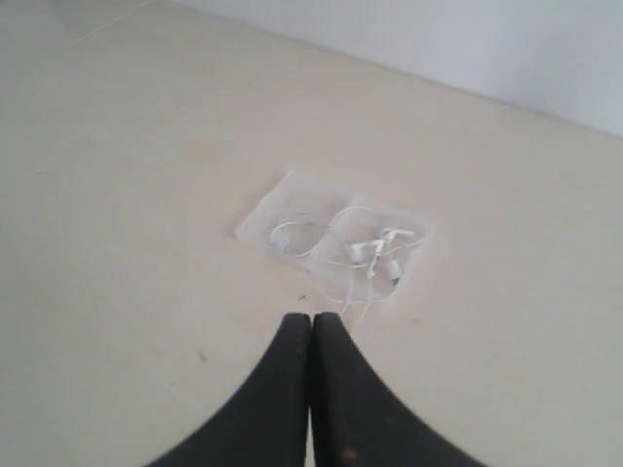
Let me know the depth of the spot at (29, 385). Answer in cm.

43.3 centimeters.

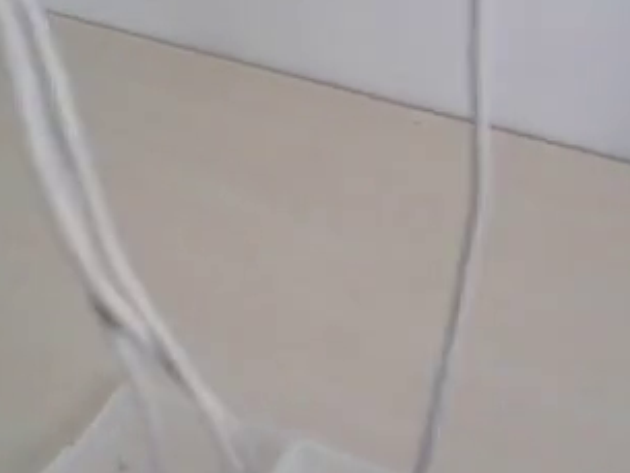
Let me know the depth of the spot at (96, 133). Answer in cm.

66.4 centimeters.

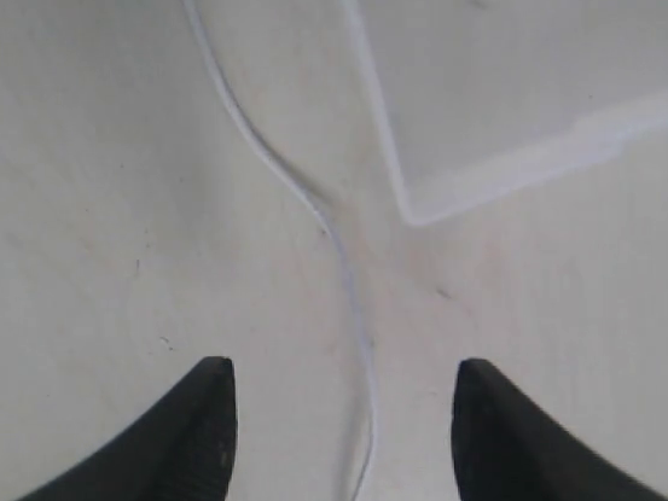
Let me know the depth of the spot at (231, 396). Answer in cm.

11.2 centimeters.

